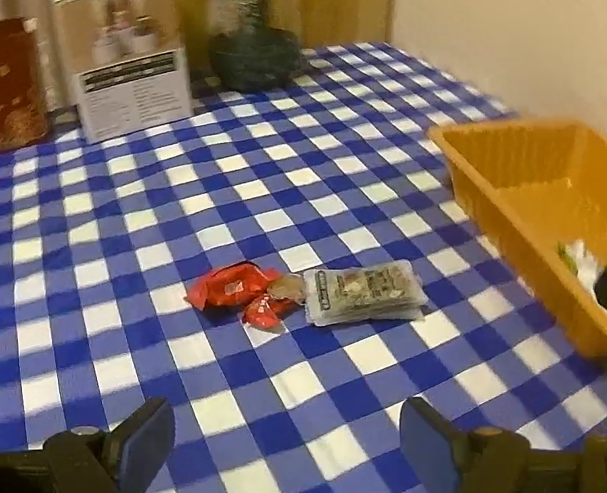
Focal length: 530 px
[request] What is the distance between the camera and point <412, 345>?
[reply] About 359 millimeters.
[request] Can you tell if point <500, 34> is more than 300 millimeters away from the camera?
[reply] yes
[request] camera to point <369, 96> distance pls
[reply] The camera is 682 millimeters from point <369, 96>.
